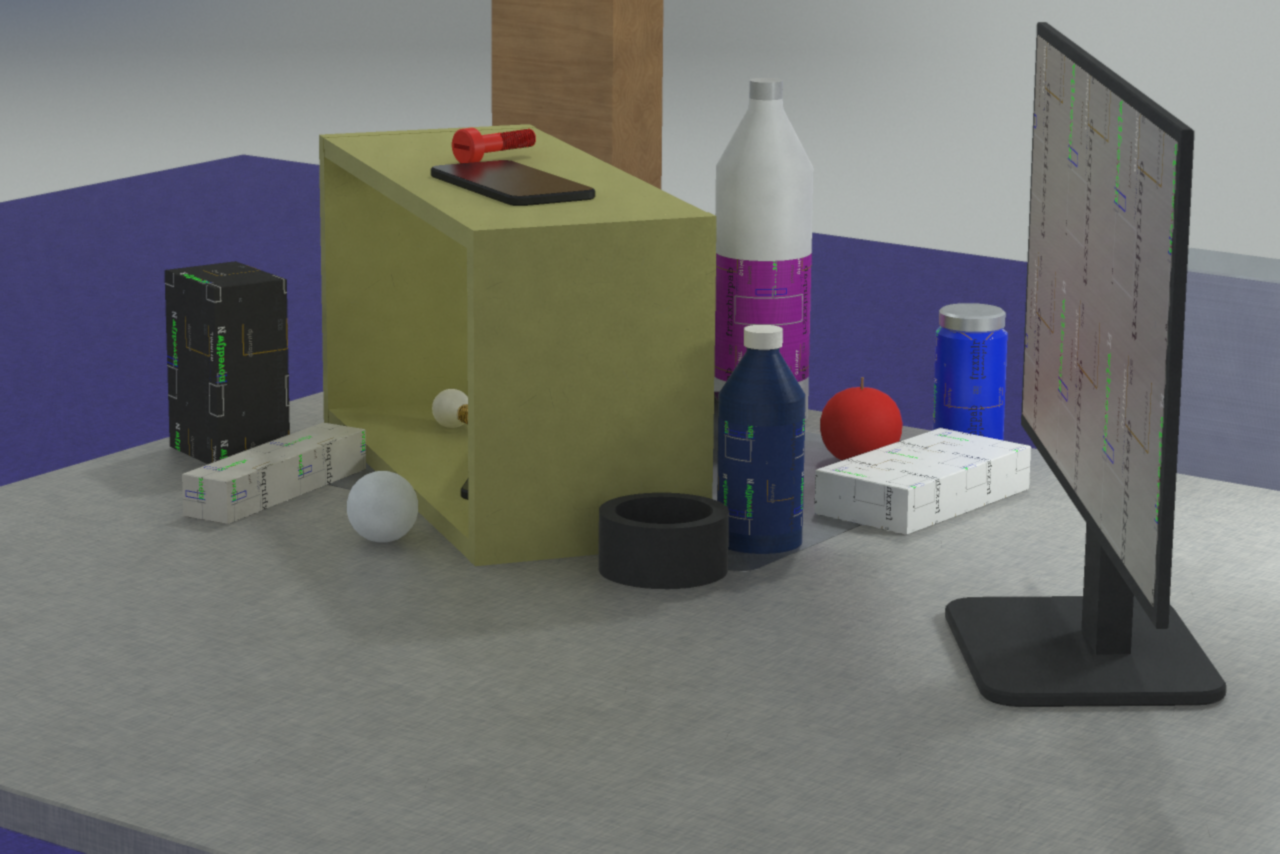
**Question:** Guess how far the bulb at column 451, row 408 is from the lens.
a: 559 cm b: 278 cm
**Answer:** b

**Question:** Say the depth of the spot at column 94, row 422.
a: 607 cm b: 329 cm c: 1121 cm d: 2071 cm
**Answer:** a

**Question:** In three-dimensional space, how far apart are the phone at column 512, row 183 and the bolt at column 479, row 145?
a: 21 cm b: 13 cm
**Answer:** b

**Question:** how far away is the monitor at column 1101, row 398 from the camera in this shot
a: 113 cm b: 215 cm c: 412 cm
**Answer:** b

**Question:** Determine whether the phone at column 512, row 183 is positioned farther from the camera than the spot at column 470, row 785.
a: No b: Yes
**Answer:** b

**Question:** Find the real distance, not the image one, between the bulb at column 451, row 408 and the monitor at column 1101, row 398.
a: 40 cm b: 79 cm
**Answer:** b

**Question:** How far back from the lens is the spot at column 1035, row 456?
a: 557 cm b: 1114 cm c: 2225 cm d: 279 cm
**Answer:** d

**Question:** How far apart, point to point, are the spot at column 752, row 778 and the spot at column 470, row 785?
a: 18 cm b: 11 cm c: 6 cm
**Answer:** a

